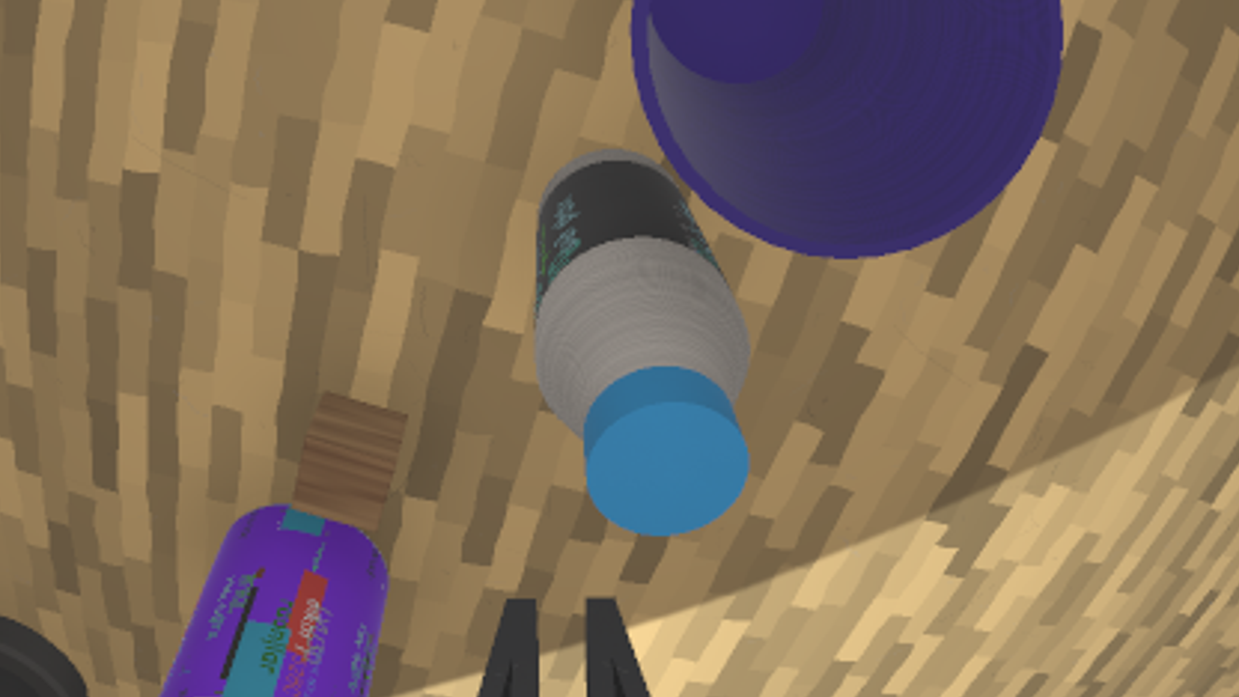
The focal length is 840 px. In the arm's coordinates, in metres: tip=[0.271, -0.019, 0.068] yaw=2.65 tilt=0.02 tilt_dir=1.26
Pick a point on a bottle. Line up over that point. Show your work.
Bottle: pixel (638, 344)
Going straight down, the gripper lands at: (553, 359)
Offset right in the image ≈ 0.017 m
Offset up in the image ≈ 0.009 m
Image right, in the arm's axes = (cos(yaw), sin(yaw)) = (cos(2.65), sin(2.65)) = (-0.882, 0.472)
Image up, in the arm's axes = (-sin(yaw), cos(yaw)) = (-0.472, -0.882)
Move = offset right × image right + offset up × image up = 0.017 × (-0.882, 0.472) + 0.009 × (-0.472, -0.882) = (-0.019, 0.000) m
New position = tip + move = (0.271, -0.019) + (-0.019, 0.000) = (0.252, -0.019) m
Length of the move = √((-0.019)² + 0.000²) = 0.019 m
Already lined up (within 0.02 m)? 0.019 < 0.02, so yes
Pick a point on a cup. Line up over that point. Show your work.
Cup: pixel (847, 34)
Going straight down, the gripper lands at: (553, 359)
Offset right in the image ≈ 0.086 m
Offset up in the image ≈ 0.061 m
Image right, in the arm's axes = (cos(yaw), sin(yaw)) = (cos(2.65), sin(2.65)) = (-0.882, 0.472)
Image up, in the arm's axes = (-sin(yaw), cos(yaw)) = (-0.472, -0.882)
Move = offset right × image right + offset up × image up = 0.086 × (-0.882, 0.472) + 0.061 × (-0.472, -0.882) = (-0.105, -0.013) m
New position = tip + move = (0.271, -0.019) + (-0.105, -0.013) = (0.166, -0.032) m
Length of the move = √((-0.105)² + (-0.013)²) = 0.106 m
Already lined up (within 0.02 m)? 0.106 ≥ 0.02, so no
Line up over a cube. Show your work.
Cube: pixel (349, 460)
Going straight down, the gripper lands at: (553, 359)
Offset right in the image ≈ -0.069 m
Offset up in the image ≈ -0.077 m
Image right, in the arm's axes = (cos(yaw), sin(yaw)) = (cos(2.65), sin(2.65)) = (-0.882, 0.472)
Image up, in the arm's axes = (-sin(yaw), cos(yaw)) = (-0.472, -0.882)
Move = offset right × image right + offset up × image up = -0.069 × (-0.882, 0.472) + (-0.077) × (-0.472, -0.882) = (0.097, 0.035) m
New position = tip + move = (0.271, -0.019) + (0.097, 0.035) = (0.368, 0.016) m
Length of the move = √(0.097² + 0.035²) = 0.103 m
Already lined up (within 0.02 m)? 0.103 ≥ 0.02, so no
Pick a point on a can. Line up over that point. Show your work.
Can: pixel (275, 671)
Going straight down, the gripper lands at: (553, 359)
Offset right in the image ≈ -0.092 m
Offset up in the image ≈ -0.120 m
Image right, in the arm's axes = (cos(yaw), sin(yaw)) = (cos(2.65), sin(2.65)) = (-0.882, 0.472)
Image up, in the arm's axes = (-sin(yaw), cos(yaw)) = (-0.472, -0.882)
Move = offset right × image right + offset up × image up = -0.092 × (-0.882, 0.472) + (-0.120) × (-0.472, -0.882) = (0.138, 0.062) m
New position = tip + move = (0.271, -0.019) + (0.138, 0.062) = (0.409, 0.043) m
Length of the move = √(0.138² + 0.062²) = 0.151 m
Already lined up (within 0.02 m)? 0.151 ≥ 0.02, so no
